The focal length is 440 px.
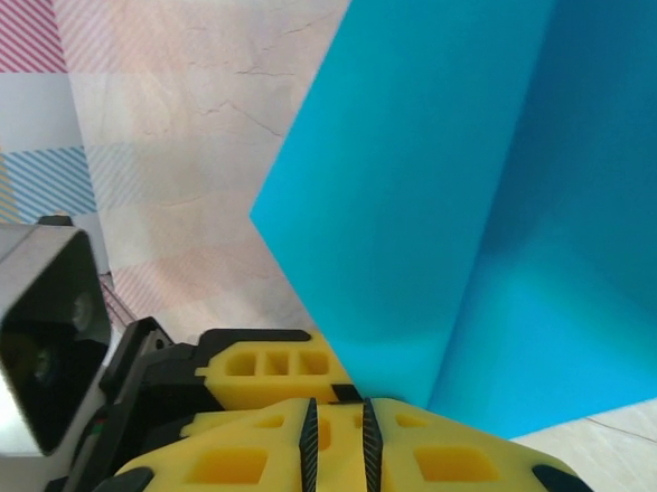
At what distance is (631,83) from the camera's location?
8.8cm

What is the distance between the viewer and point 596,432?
11.2 cm

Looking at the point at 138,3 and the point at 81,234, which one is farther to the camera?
the point at 138,3

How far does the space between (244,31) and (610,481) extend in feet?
0.682

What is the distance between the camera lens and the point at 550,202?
0.106m

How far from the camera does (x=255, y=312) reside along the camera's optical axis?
253 millimetres

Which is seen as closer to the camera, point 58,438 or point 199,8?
point 58,438

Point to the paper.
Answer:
(449,186)

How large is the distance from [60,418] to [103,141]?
1.278ft

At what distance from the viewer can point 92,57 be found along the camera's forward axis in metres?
0.392

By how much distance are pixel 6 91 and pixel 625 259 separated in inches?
23.95

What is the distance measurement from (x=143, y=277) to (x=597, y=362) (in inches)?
16.24

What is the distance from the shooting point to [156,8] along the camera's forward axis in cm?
26.2

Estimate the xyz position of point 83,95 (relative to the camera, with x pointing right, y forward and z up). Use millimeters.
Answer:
(-249, 448, 153)

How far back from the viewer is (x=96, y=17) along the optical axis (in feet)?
1.164

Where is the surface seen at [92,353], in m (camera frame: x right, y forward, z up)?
(-0.065, 0.121, -0.030)

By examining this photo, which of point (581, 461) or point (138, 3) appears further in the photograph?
point (138, 3)

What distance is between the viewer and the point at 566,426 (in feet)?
0.387
